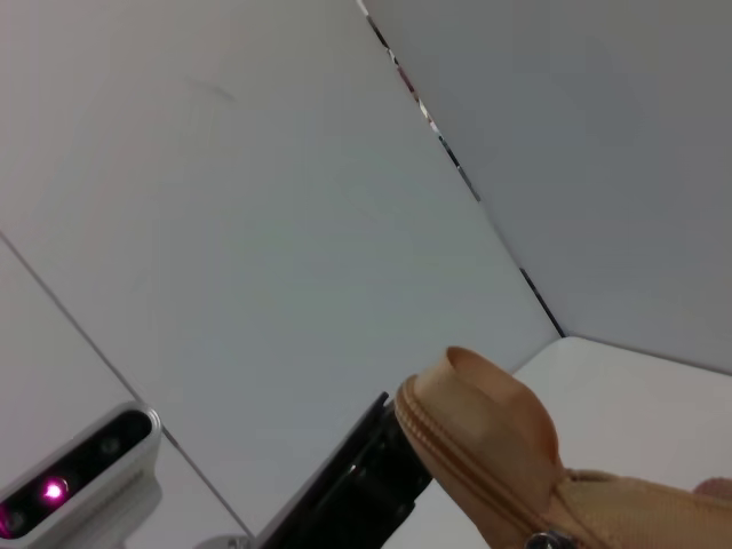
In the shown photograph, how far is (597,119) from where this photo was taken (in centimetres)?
53.2

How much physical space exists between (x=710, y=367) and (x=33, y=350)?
23.84 inches

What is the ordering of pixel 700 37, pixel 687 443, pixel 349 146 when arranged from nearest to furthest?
pixel 700 37, pixel 687 443, pixel 349 146

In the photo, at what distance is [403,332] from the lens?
761mm

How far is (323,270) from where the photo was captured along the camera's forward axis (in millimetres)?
726

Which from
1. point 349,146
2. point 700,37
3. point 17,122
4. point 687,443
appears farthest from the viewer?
point 349,146

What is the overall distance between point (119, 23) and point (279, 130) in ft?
0.566

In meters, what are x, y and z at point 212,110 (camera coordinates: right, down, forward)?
(-0.157, -0.161, 0.675)

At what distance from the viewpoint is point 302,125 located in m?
0.704

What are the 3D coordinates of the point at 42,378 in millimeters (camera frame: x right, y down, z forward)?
(-309, 95, 653)

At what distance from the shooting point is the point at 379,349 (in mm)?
754

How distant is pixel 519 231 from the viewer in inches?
28.93

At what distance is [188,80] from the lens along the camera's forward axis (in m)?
0.666

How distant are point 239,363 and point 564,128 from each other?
0.386 metres

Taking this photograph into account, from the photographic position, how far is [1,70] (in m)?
0.618

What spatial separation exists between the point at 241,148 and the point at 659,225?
391mm

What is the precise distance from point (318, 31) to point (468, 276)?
0.305 metres

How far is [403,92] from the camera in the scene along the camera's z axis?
0.734 meters

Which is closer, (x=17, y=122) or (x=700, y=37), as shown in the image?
(x=700, y=37)

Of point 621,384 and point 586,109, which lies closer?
point 586,109

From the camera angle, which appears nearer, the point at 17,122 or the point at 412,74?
the point at 17,122

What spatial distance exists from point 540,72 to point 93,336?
468mm

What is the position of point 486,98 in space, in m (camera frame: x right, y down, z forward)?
(0.104, -0.163, 0.638)
